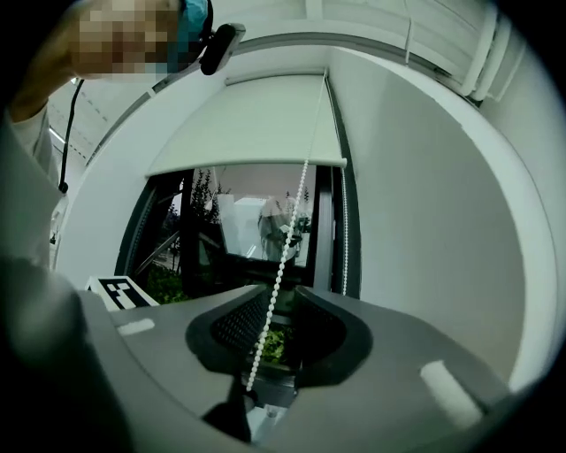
In this picture, how far from the camera is the blind at (256,125) in mm? Reply in plain English.

The depth is 342 millimetres.

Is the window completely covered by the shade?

No, the lower part of the window is uncovered.

how far away is the point at (310,157) from the camera in this shot
(in mm) Reply in plain English.

I'd estimate 279 millimetres.

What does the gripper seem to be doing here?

It seems to be pulling a beaded chain to raise or lower the window shade.

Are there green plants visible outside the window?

Yes, there are.

